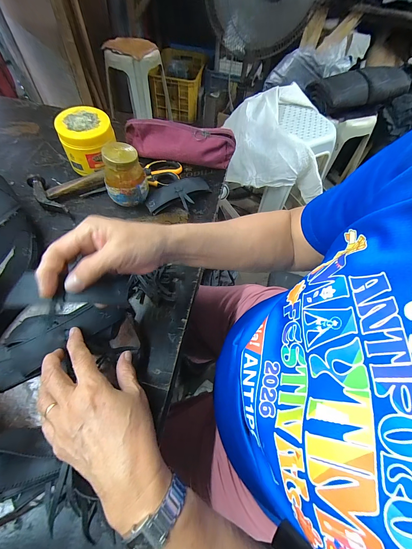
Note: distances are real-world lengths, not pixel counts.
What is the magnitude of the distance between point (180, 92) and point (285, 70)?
89.1cm

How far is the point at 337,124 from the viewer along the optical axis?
1.01 metres

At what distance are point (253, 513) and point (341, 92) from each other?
126.6cm

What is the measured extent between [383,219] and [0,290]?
440mm

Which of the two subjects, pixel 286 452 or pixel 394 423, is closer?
pixel 394 423

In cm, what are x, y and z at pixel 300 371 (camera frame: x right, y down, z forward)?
(8.2, 8.5, 21.2)

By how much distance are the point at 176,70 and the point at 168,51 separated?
0.35 meters

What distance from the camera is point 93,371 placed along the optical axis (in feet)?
0.79

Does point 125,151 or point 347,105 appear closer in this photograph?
point 125,151

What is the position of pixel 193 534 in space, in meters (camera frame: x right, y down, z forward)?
(-0.009, 0.201, 0.188)

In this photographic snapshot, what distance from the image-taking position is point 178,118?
6.470 ft

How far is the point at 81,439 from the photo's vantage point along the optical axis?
0.681 ft

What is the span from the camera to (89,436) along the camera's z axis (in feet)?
0.68

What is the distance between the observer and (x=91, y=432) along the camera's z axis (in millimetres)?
210

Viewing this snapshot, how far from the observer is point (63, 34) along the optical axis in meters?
1.00

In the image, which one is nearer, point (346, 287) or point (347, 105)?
point (346, 287)

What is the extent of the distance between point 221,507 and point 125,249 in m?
0.38

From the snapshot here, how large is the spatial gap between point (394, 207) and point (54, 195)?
49.2 centimetres

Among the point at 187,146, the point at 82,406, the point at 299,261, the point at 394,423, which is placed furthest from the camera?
the point at 187,146

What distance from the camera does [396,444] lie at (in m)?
0.14

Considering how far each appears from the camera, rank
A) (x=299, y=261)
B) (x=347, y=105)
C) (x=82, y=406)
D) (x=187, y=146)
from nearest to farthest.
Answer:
(x=82, y=406)
(x=299, y=261)
(x=187, y=146)
(x=347, y=105)

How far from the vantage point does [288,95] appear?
3.163 feet

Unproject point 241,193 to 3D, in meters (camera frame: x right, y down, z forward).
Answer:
(0.220, -0.504, 1.516)
